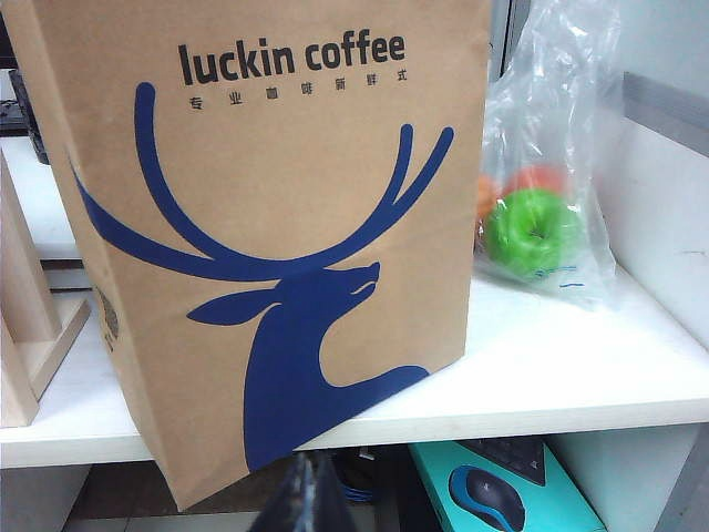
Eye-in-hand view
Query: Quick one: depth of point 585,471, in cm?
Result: I'd estimate 58 cm.
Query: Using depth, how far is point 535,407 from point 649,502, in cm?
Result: roughly 23 cm
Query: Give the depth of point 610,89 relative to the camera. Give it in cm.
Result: 44 cm.
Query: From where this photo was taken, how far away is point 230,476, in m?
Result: Point 230,476 sits about 0.28 m away.
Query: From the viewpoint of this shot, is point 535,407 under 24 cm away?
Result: No.
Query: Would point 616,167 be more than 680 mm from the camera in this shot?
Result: No.
